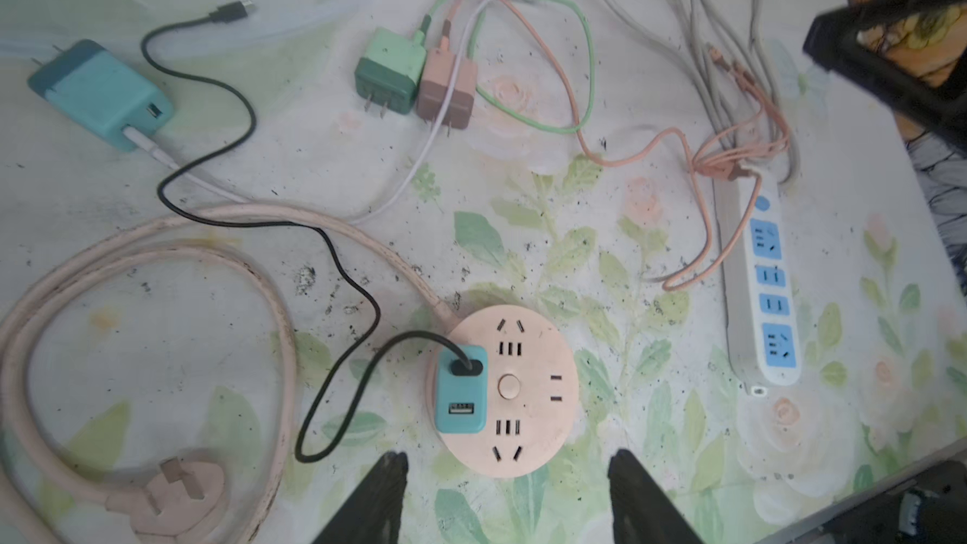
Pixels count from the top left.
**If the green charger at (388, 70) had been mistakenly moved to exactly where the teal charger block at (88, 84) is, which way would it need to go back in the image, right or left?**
right

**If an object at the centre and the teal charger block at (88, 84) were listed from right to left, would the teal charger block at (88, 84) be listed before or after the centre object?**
after

